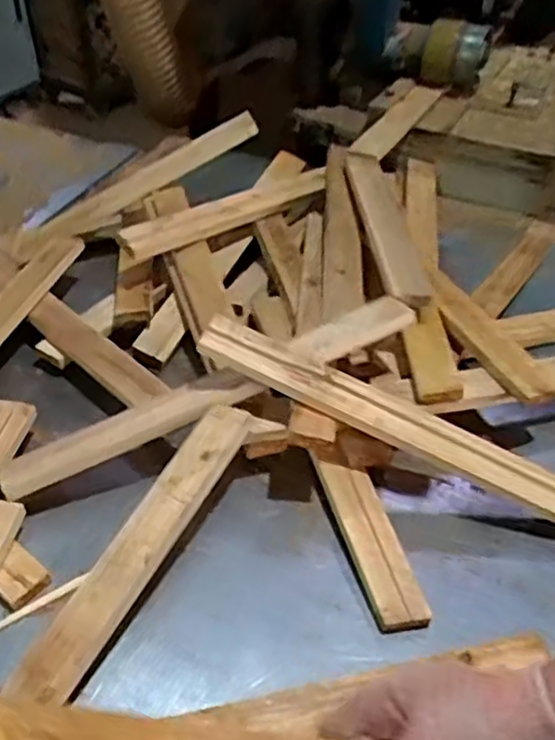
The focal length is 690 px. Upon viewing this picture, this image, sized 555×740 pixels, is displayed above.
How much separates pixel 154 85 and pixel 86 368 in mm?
1060

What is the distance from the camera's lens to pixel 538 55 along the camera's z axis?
5.742 feet

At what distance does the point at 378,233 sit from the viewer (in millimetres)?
1018

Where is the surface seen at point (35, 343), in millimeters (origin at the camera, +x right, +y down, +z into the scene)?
(-352, -36, 989)

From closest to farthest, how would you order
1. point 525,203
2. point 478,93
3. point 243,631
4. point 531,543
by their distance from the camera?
1. point 243,631
2. point 531,543
3. point 525,203
4. point 478,93

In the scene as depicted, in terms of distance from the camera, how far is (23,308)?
1005 millimetres

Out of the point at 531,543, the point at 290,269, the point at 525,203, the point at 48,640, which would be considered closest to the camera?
the point at 48,640

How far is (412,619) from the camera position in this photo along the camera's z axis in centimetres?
67.0

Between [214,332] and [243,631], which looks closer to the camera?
[243,631]

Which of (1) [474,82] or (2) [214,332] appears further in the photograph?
(1) [474,82]

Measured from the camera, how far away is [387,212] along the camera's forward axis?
1.055 meters

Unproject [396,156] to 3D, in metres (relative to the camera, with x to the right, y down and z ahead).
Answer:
(0.227, -0.404, 1.418)

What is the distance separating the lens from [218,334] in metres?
0.785

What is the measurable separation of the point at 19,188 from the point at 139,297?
0.754 metres

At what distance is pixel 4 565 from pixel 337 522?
367 mm

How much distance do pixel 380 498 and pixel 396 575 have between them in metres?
0.116

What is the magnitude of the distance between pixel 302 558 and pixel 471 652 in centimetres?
19.9

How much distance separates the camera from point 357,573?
2.349 ft

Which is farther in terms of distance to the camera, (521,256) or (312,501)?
(521,256)

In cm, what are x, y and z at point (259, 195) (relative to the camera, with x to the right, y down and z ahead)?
(-3.3, -28.8, 121.2)

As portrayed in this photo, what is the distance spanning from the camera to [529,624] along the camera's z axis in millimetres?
689

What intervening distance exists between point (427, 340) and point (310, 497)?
9.68 inches

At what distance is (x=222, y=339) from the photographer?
782 mm
